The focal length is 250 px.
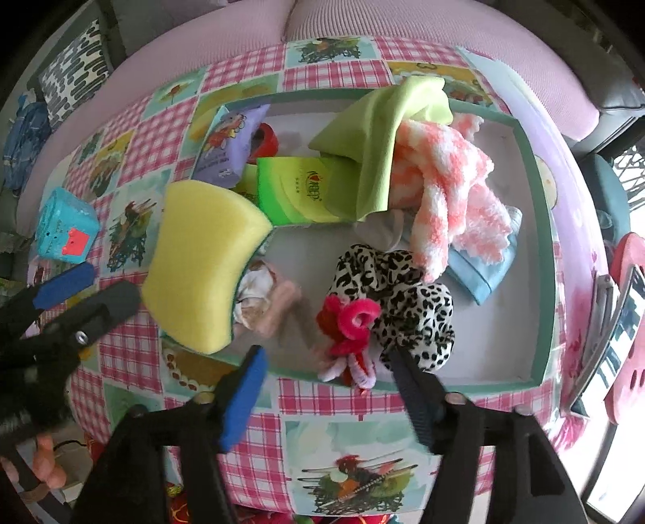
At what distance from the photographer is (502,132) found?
157mm

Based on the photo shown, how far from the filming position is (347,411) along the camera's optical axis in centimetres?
16.6

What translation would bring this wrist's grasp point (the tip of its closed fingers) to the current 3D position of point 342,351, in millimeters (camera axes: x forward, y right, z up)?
(2, 7, 0)

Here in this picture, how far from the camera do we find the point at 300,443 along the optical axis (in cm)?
16.5

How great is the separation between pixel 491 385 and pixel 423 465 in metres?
0.08

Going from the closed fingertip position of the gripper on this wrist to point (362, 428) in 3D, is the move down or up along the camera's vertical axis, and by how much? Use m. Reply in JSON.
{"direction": "down", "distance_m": 0.072}

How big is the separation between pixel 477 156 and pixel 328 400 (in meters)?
0.19

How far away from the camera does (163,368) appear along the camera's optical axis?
188 mm

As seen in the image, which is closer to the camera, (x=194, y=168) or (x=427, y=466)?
(x=427, y=466)

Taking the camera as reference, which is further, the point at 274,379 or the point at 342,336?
the point at 274,379

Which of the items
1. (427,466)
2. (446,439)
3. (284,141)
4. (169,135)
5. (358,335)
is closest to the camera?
(446,439)

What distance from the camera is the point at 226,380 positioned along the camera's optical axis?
0.09 metres

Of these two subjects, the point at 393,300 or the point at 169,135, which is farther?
the point at 169,135

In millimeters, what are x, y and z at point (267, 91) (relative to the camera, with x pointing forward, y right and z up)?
(217, -69, 224)

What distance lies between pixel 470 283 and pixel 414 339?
0.06 metres

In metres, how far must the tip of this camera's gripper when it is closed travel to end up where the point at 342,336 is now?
0.01

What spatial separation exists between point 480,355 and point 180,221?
0.718 ft

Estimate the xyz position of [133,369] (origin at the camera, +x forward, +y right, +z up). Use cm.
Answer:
(19.1, -20.5, -9.0)

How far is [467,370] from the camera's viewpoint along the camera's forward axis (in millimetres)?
153

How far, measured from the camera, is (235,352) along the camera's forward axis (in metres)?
0.18

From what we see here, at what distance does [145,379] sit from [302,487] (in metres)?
0.18

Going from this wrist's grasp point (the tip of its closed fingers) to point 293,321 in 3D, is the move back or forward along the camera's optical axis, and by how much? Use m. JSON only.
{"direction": "forward", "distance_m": 0.046}

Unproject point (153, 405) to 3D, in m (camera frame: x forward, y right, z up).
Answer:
(0.183, -0.176, -0.123)

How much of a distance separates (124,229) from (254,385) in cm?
26.4

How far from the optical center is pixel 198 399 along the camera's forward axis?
73 mm

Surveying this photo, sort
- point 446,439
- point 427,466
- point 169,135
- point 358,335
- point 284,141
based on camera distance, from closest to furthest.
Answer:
point 446,439, point 358,335, point 427,466, point 284,141, point 169,135

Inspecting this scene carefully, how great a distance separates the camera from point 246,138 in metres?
0.16
